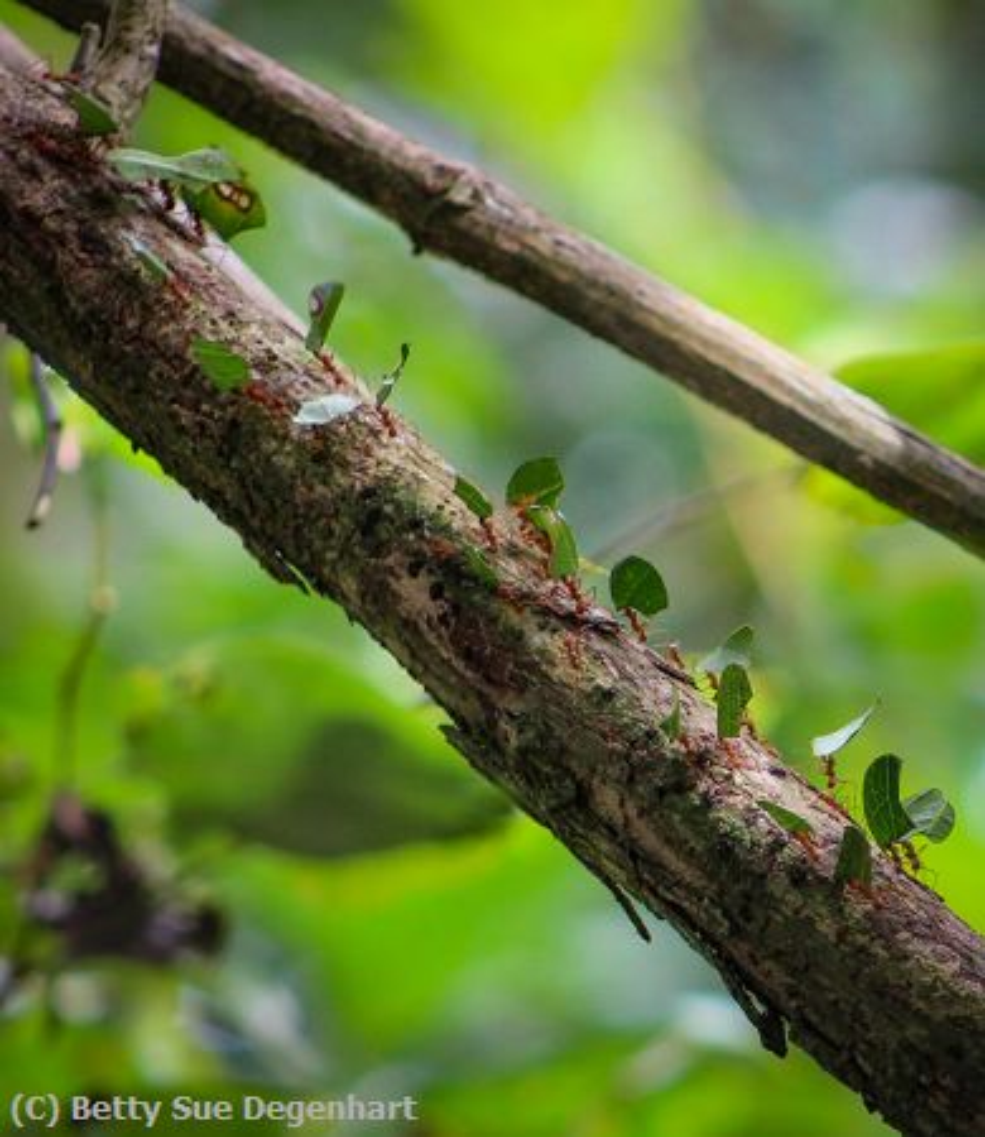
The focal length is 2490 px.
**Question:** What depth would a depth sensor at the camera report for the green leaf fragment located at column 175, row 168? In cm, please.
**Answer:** 46.7 centimeters

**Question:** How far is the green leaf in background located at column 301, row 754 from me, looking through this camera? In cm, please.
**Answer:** 63.0 centimeters

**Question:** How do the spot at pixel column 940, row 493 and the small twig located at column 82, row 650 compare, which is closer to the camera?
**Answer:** The spot at pixel column 940, row 493

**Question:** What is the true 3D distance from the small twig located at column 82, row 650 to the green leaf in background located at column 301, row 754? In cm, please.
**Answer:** 6.1 centimeters

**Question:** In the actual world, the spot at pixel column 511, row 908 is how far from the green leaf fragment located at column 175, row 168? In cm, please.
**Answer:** 32.2 centimeters

